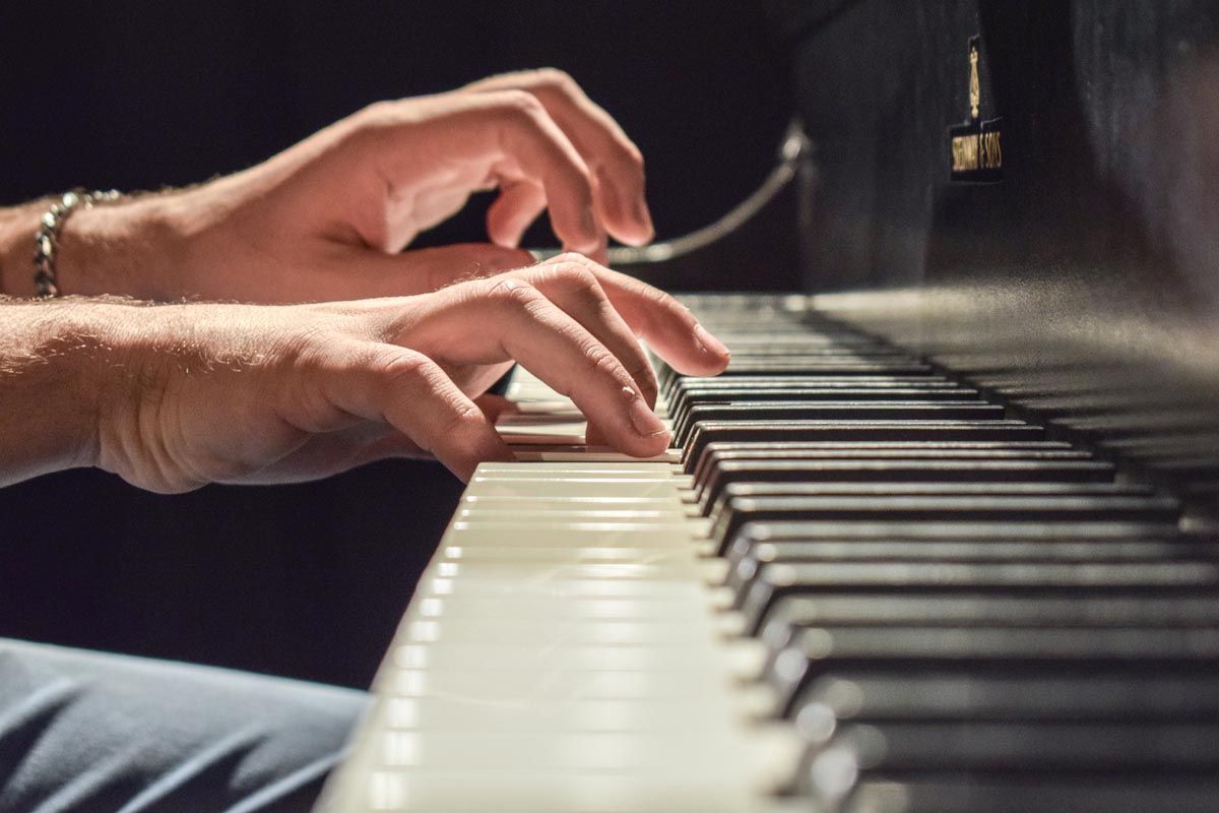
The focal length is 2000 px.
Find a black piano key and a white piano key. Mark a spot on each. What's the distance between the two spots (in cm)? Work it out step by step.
Black piano key: at (941, 509), depth ≈ 36.9 cm
White piano key: at (563, 714), depth ≈ 30.0 cm
Difference in the image plane ≈ 7.3 cm
Depth difference = 36.9 − 30.0 = 6.9 cm
Straight-line distance = √(difference in the image plane² + depth difference²) = √(7.3² + 6.9²) = 10.0 cm
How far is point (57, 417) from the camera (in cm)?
47.0
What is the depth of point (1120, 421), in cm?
39.2
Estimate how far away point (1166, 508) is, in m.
0.367
